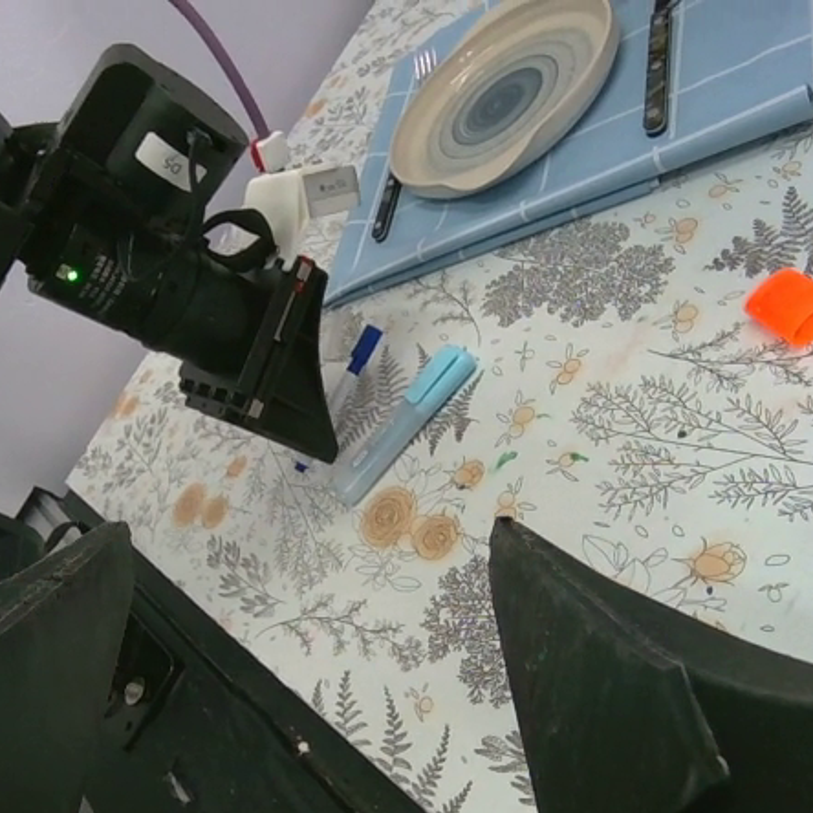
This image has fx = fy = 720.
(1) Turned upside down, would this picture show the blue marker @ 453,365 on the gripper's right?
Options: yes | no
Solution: no
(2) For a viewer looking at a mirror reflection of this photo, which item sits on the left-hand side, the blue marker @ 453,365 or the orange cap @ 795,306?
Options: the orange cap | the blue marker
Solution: the orange cap
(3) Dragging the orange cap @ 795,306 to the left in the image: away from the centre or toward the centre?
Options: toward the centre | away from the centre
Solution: toward the centre
